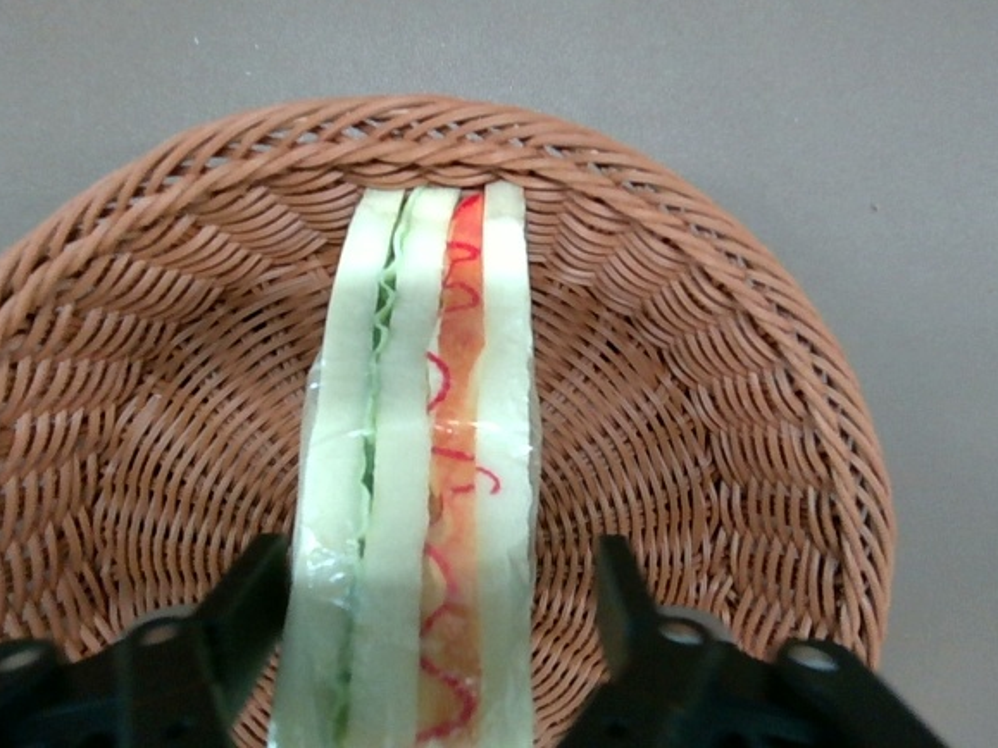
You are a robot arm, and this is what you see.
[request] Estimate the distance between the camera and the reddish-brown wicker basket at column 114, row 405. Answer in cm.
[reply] roughly 21.9 cm
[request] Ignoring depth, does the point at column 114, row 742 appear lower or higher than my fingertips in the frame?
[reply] lower
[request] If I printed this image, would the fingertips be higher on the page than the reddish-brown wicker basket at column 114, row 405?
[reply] no
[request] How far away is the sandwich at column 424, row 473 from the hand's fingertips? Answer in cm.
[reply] roughly 3.2 cm
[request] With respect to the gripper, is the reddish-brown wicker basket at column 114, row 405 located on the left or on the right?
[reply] left
